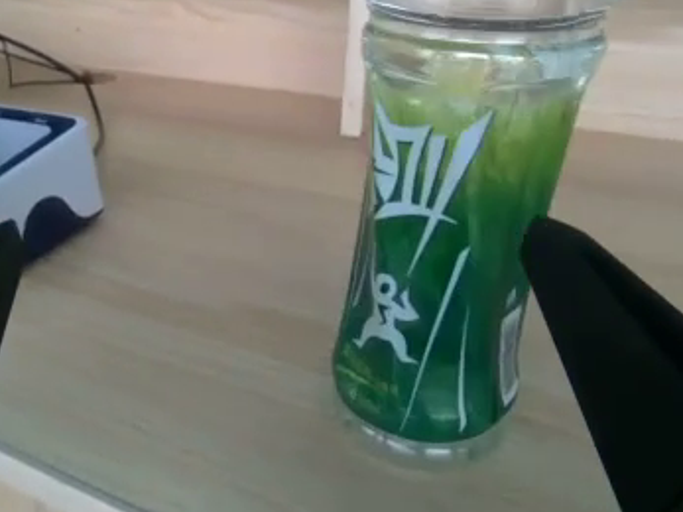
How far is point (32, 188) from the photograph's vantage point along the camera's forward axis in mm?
335

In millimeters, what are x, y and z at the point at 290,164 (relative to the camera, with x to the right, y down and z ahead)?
(-42, -71, 495)

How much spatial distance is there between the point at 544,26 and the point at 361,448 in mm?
168

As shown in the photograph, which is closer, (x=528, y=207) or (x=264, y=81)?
(x=528, y=207)

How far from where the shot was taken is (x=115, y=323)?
31.5 centimetres

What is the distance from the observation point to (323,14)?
612 mm

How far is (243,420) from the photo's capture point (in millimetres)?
267

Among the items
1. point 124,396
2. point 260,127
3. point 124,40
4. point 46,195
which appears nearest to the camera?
point 124,396

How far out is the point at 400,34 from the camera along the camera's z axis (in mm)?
167

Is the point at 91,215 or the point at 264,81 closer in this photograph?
the point at 91,215

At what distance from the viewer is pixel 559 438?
273 mm

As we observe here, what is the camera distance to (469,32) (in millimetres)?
160

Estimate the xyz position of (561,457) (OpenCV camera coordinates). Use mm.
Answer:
(83, 78, 265)

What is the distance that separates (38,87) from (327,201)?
0.422 meters

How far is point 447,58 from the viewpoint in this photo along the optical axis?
0.163 meters

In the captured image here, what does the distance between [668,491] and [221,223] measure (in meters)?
0.346

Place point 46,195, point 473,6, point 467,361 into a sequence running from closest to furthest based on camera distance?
point 473,6
point 467,361
point 46,195

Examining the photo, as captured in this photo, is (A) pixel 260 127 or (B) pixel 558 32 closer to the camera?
(B) pixel 558 32

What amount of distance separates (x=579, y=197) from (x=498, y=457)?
0.249 meters

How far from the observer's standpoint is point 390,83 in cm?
17.3

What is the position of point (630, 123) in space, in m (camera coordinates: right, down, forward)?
(0.226, -0.107, 0.562)

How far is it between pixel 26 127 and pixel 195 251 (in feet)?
0.424

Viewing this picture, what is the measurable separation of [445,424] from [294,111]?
42.3 centimetres
